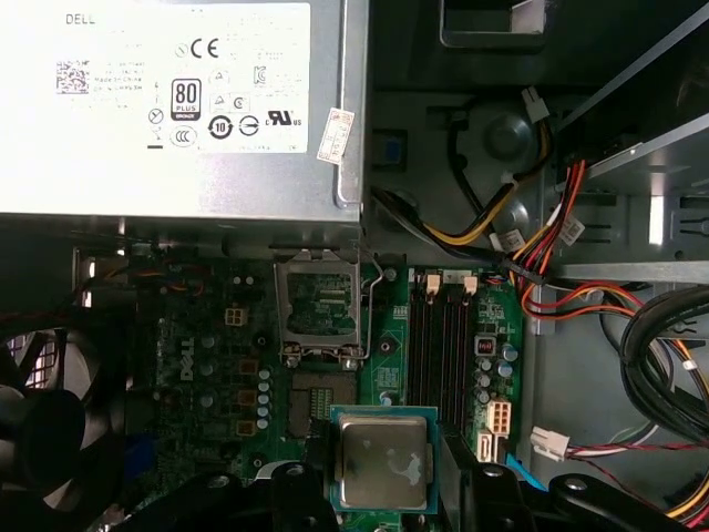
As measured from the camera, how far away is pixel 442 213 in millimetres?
271

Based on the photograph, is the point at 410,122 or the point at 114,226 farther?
the point at 410,122

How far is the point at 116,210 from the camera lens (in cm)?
12.6

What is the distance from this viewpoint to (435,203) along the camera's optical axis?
271mm

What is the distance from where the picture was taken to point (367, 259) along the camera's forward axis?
26.3 centimetres

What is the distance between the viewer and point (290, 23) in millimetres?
123

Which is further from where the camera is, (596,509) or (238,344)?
(238,344)

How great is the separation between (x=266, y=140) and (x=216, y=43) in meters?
0.03

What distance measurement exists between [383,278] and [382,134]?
0.09 meters

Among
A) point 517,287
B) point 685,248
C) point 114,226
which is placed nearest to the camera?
point 114,226

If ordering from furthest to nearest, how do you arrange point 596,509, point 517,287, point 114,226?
point 517,287, point 114,226, point 596,509

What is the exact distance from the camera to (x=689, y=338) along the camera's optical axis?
0.22 m

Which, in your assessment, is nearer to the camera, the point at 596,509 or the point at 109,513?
the point at 596,509

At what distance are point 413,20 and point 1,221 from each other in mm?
175

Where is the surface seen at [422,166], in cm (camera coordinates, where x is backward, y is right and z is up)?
(-27.1, 4.2, 6.5)

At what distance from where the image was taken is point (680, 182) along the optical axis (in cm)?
22.2

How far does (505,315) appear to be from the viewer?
0.852 feet

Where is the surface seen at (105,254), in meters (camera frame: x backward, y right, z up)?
(-0.248, -0.142, 0.010)

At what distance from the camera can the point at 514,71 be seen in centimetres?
23.4

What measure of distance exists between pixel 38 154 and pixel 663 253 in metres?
0.31

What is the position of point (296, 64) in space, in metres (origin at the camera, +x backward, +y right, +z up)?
(-0.123, -0.016, 0.058)

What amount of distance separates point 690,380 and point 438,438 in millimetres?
199

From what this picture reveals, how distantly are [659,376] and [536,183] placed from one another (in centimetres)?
13.0
